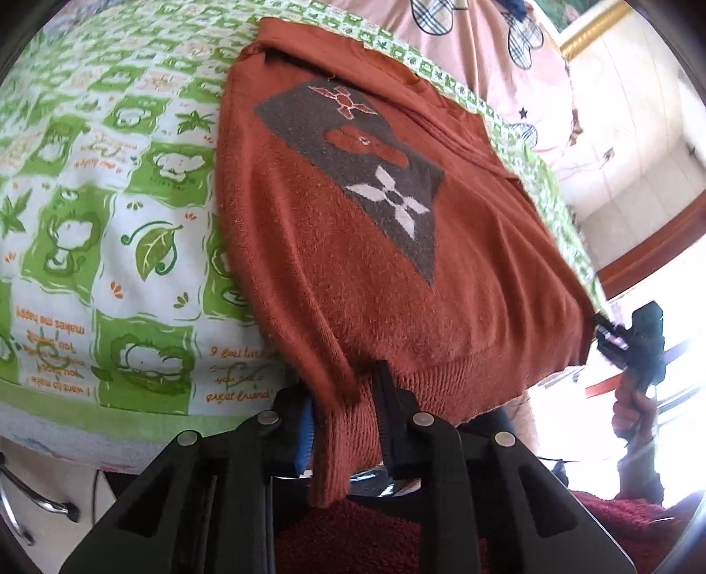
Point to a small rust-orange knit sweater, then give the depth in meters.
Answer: (362, 247), 0.130 metres
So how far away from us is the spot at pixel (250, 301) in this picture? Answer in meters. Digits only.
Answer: 0.096
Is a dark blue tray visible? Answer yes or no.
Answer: no
